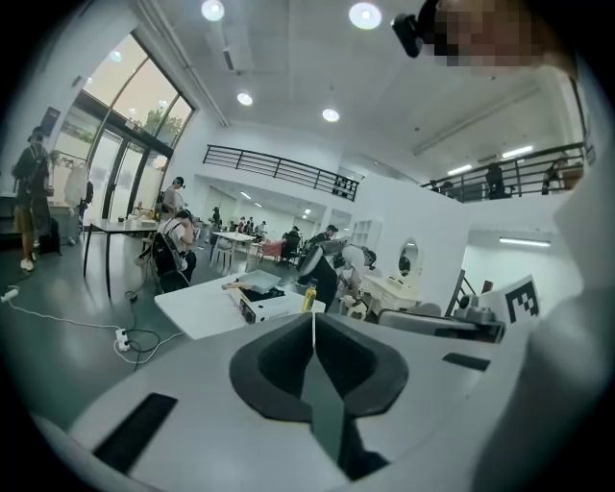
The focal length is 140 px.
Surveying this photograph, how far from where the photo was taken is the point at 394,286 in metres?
1.998

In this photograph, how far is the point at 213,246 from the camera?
2710 millimetres

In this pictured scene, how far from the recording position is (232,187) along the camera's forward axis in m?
4.922

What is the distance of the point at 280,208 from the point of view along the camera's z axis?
5893mm

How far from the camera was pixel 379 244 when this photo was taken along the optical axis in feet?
9.416

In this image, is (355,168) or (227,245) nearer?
(227,245)

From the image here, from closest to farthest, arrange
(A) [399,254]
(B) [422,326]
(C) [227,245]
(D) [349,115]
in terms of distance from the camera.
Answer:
(B) [422,326], (A) [399,254], (C) [227,245], (D) [349,115]

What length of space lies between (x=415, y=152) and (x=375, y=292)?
18.151 ft

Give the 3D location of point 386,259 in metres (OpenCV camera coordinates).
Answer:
(1.434, 0.301, 2.512)

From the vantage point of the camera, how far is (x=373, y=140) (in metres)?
4.291

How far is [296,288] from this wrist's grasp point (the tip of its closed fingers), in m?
2.996

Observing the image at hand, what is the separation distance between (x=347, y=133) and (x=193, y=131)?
510.6 cm

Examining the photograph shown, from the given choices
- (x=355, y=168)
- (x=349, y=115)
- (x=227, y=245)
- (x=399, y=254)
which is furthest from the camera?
(x=355, y=168)

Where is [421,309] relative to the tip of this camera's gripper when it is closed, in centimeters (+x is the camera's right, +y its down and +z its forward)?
(139.6, 78.1, 135.9)

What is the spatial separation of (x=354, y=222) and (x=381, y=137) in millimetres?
3289

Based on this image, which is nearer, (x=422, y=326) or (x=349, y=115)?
(x=422, y=326)

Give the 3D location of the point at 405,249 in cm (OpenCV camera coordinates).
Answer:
(156.3, 9.1, 213.4)

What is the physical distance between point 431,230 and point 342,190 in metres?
3.691

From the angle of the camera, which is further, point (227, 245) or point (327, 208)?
point (327, 208)

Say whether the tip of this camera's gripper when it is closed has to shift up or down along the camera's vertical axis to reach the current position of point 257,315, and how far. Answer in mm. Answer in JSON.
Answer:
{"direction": "down", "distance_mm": 240}

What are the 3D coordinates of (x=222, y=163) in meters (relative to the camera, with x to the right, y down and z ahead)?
(-3.085, -2.832, 4.283)

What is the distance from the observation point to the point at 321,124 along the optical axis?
404.5 centimetres

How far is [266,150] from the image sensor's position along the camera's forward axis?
442.8 cm

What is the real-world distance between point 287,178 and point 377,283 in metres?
4.232

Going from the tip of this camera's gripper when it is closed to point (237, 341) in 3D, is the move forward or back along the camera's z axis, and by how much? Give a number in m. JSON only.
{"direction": "back", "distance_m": 0.049}

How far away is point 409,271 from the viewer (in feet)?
6.341

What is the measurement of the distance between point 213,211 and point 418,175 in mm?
8427
